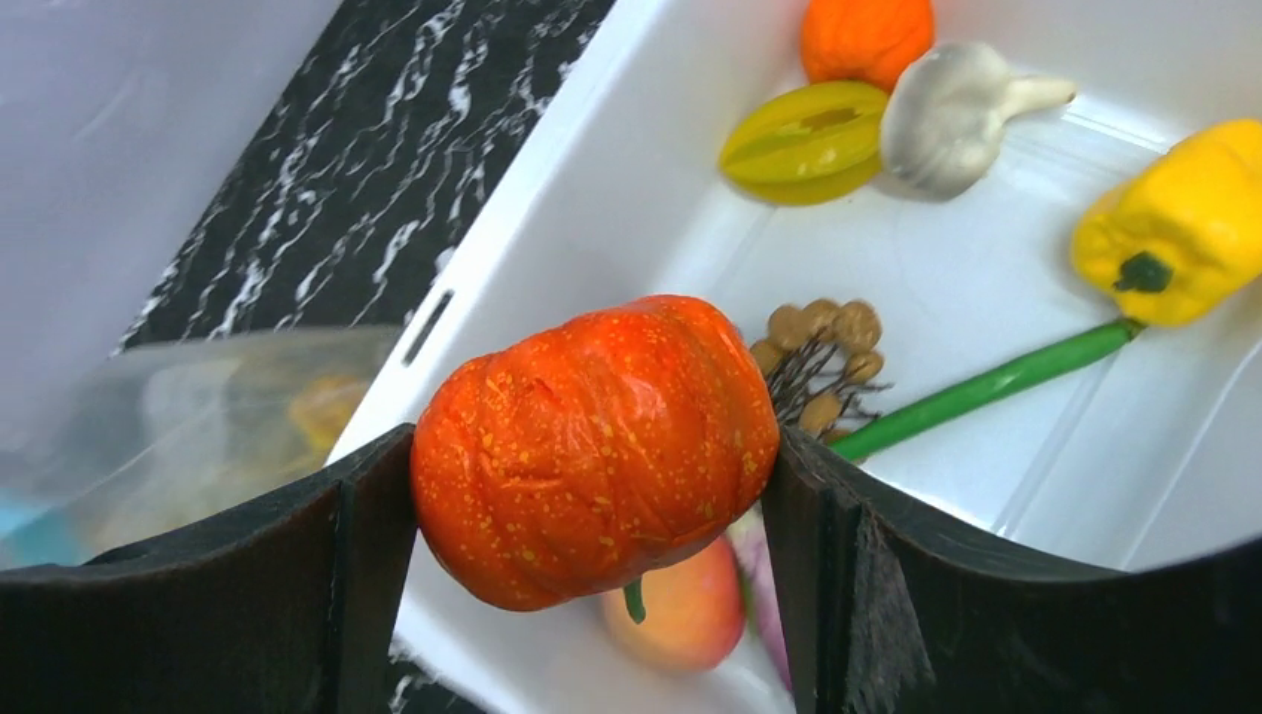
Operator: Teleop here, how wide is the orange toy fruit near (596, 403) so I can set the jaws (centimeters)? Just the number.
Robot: 4.5
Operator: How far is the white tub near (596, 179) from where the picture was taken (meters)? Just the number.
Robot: 0.303
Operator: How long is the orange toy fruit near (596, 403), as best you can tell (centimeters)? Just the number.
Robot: 6.6
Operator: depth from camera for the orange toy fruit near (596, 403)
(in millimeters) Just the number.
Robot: 103
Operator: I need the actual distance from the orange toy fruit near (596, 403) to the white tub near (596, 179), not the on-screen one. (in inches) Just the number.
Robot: 8.7
